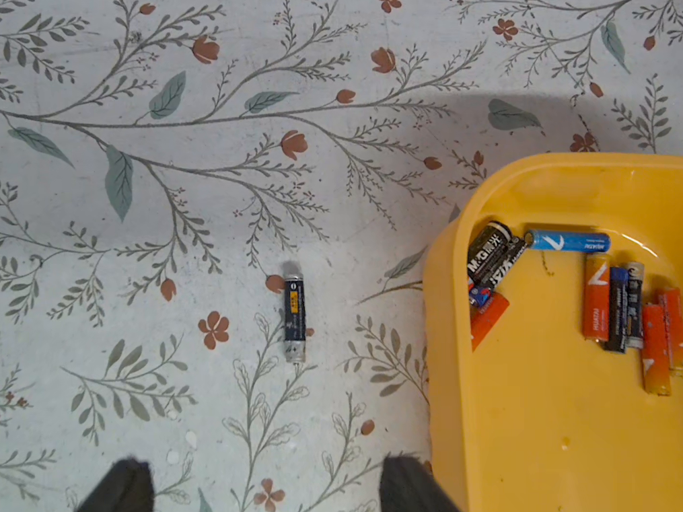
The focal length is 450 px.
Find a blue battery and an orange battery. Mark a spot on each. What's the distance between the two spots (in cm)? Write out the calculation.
Blue battery: at (540, 239), depth ≈ 23.9 cm
Orange battery: at (656, 374), depth ≈ 22.8 cm
Offset in the image plane ≈ 8.3 cm
Depth offset = 23.9 - 22.8 = 1.1 cm
Straight-line distance = √(offset in the image plane² + depth offset²) = √(8.3² + 1.1²) = 8.4 cm
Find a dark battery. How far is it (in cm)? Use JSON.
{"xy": [616, 343], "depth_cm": 22.9}
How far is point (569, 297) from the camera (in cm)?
24.0
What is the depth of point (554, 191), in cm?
21.9
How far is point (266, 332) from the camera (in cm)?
23.4
